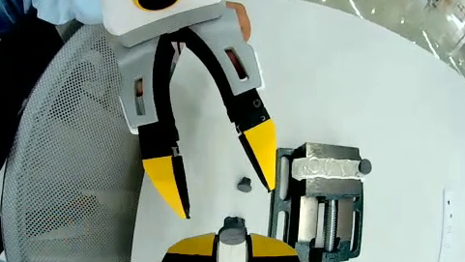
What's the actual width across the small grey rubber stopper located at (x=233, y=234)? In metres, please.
Looks like 0.017 m.

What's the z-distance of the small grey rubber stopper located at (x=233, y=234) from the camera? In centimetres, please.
Somewhere near 11.8 cm.

